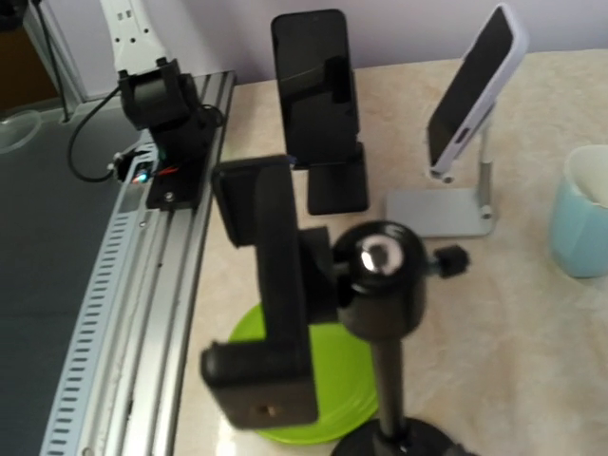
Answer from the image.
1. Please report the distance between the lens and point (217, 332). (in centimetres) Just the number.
46
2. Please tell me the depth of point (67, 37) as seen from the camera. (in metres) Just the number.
0.74
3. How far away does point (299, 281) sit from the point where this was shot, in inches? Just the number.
4
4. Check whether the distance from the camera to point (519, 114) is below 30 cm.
No.
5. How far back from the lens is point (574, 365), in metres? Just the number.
0.38
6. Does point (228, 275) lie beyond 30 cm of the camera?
Yes.
